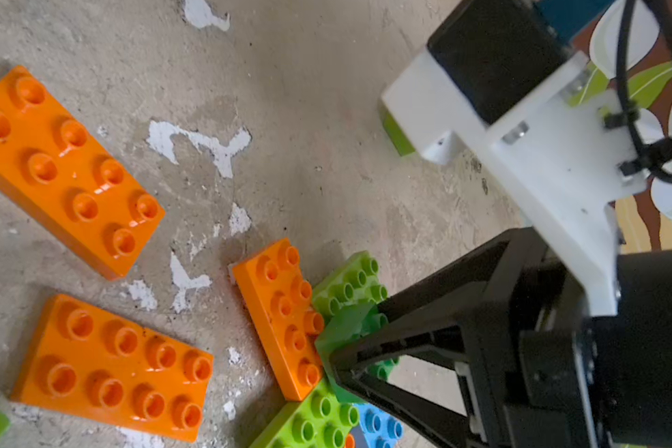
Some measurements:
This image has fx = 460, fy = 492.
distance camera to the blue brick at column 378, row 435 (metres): 0.25
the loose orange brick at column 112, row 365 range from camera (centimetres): 15
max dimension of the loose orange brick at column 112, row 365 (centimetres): 6
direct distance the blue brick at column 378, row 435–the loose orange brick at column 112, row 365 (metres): 0.15
